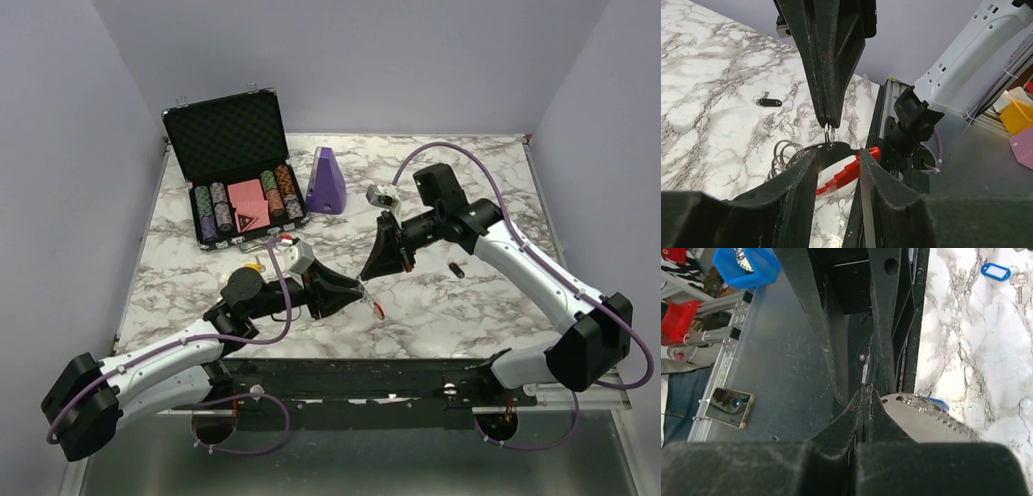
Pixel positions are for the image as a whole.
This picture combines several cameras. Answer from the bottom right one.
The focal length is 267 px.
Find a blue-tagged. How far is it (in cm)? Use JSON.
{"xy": [996, 271], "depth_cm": 41.1}
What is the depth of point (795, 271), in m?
0.15
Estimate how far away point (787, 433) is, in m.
0.52
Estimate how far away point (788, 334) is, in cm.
62.2
